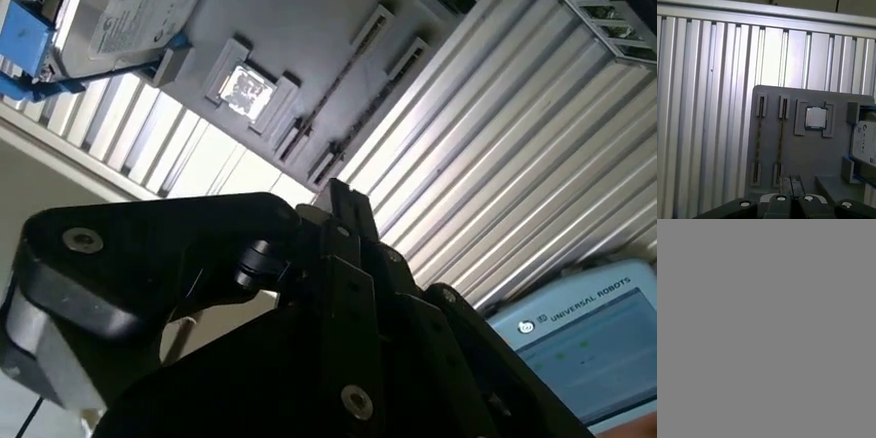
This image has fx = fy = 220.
> Along the viewing direction, how far away is the spot at <693, 87>, in meters?
0.367m
> Along the viewing direction, how far away is the spot at <712, 26>, in meters?
0.368m
> Along the viewing direction, how far away is the small square silver chip @ <816, 118>, in meters?
0.355m
> Along the viewing direction, how far away is the spot at <817, 192>, in meters?
0.369m
